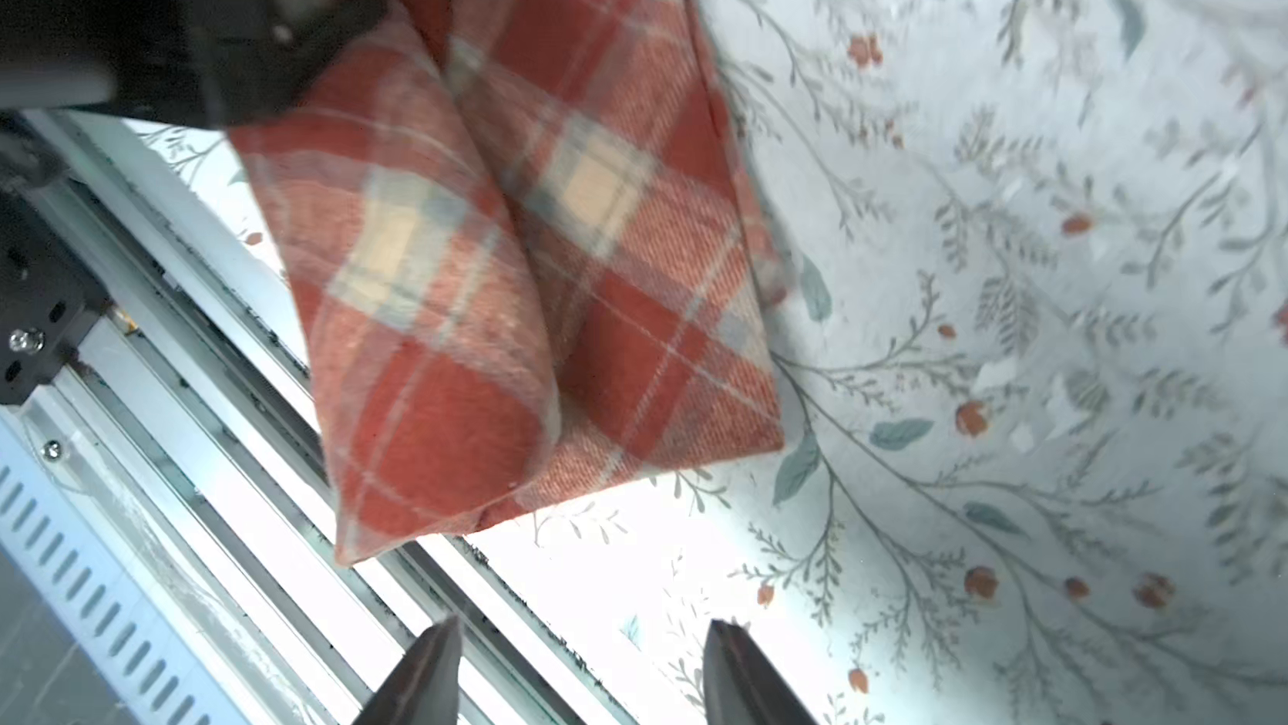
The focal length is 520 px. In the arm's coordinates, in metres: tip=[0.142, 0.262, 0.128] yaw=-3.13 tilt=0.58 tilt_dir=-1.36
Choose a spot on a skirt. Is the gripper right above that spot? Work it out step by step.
Skirt: pixel (512, 264)
Going straight down, the gripper lands at: (634, 522)
Error right in the image ≈ -0.035 m
Error up in the image ≈ 0.085 m
Image right, in the arm's axes = (cos(yaw), sin(yaw)) = (cos(-3.13), sin(-3.13)) = (-1.000, -0.012)
Image up, in the arm's axes = (-sin(yaw), cos(yaw)) = (0.012, -1.000)
Move = error right × image right + error up × image up = -0.035 × (-1.000, -0.012) + 0.085 × (0.012, -1.000) = (0.036, -0.085) m
New position = tip + move = (0.142, 0.262) + (0.036, -0.085) = (0.178, 0.177) m
Distance to move = √(0.036² + (-0.085)²) = 0.092 m
Lined up (within 0.02 m)? 0.092 ≥ 0.02, so no
